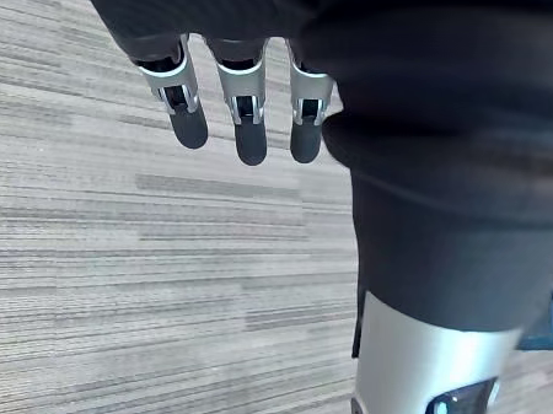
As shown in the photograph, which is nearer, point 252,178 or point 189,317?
point 189,317

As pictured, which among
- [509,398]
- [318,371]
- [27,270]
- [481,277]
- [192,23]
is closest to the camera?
[481,277]

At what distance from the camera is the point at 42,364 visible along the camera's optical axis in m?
0.535

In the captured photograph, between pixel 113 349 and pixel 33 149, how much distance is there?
32.3 centimetres

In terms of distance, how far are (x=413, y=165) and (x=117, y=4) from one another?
65mm

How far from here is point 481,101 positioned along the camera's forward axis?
4.3 cm

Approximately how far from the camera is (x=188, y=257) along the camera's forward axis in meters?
0.667

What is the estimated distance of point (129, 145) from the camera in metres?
0.683

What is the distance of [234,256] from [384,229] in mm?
660

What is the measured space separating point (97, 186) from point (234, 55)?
1.886 feet

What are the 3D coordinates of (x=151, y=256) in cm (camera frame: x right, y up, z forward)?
(-20.1, -8.1, 64.0)

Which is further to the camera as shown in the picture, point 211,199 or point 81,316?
point 211,199

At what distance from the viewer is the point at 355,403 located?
0.076 meters

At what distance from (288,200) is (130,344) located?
1.288 ft

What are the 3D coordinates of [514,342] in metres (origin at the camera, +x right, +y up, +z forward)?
(0.042, -0.024, 0.061)

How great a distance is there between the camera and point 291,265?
0.759 metres

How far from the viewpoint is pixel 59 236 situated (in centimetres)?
59.1

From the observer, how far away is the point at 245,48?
12.0cm

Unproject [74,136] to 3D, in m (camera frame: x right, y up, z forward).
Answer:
(-0.321, 0.112, 0.645)

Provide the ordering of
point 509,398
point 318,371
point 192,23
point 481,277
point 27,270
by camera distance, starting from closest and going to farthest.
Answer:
point 481,277, point 192,23, point 27,270, point 318,371, point 509,398

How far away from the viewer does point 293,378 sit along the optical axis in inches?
26.81

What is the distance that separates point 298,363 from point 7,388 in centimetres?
42.3

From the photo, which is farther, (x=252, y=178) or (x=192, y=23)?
(x=252, y=178)
